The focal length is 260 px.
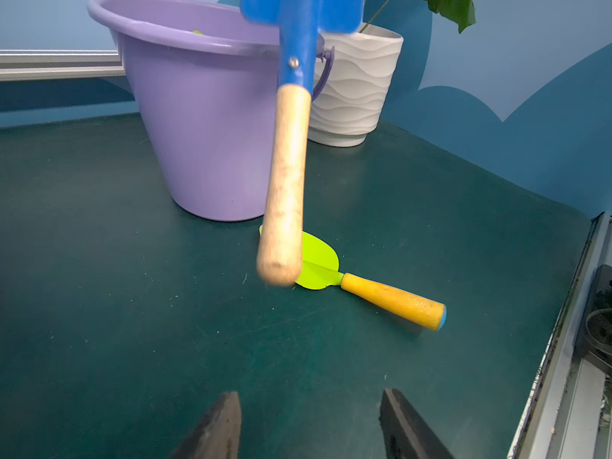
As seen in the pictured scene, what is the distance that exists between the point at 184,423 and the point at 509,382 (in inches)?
10.67

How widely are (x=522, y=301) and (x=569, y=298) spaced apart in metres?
0.071

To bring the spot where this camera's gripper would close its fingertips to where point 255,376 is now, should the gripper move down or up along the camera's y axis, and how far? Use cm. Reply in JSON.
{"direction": "down", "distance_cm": 5.2}

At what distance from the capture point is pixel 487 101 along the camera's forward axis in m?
0.531

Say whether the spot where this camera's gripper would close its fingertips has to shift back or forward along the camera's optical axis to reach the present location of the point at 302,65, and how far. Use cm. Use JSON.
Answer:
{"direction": "forward", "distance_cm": 2.3}

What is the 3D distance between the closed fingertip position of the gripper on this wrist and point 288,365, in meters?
0.122

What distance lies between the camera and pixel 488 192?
1.475 ft

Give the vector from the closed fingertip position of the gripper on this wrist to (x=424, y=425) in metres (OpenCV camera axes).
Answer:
(0.031, -0.004, -0.024)

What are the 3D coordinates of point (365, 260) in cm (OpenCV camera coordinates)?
(6.9, 3.5, 29.6)

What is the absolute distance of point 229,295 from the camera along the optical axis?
24.1cm

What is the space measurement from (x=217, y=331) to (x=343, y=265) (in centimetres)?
14.3

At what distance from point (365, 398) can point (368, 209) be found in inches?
9.16

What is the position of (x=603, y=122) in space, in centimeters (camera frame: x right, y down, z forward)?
(50.3, -16.9, 43.2)

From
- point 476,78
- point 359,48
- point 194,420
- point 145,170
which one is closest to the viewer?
point 194,420

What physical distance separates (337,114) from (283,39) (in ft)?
1.266

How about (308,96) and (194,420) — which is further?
(194,420)

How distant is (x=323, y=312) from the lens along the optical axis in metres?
0.241

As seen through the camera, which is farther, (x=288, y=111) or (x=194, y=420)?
(x=194, y=420)

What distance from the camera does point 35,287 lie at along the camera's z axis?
224mm

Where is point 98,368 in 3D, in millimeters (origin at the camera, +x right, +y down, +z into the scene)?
(-152, 96, 186)

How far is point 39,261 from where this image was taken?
0.795 feet

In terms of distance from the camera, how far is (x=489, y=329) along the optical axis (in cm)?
25.5

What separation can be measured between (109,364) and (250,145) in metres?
0.205

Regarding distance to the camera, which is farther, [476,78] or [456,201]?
[476,78]

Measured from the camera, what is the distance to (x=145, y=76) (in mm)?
219

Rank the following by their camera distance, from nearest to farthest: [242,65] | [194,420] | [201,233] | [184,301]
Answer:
[194,420] < [242,65] < [184,301] < [201,233]

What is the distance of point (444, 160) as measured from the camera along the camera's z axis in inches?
20.26
